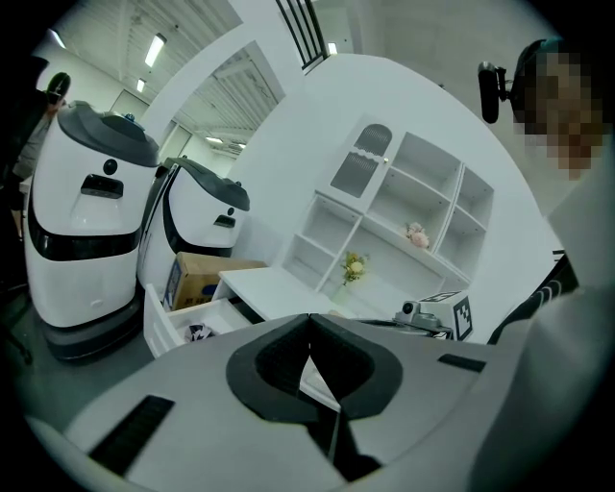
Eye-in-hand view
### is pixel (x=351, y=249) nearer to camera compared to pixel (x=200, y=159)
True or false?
True.

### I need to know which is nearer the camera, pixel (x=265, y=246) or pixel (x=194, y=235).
Pixel (x=194, y=235).

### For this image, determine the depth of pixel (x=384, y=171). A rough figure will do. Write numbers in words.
Seventy centimetres.

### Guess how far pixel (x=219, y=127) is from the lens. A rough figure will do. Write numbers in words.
Three hundred thirty-five centimetres.

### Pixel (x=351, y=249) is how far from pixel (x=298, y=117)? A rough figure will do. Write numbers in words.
One hundred forty centimetres.

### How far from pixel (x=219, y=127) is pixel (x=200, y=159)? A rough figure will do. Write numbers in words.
Two hundred seven centimetres.

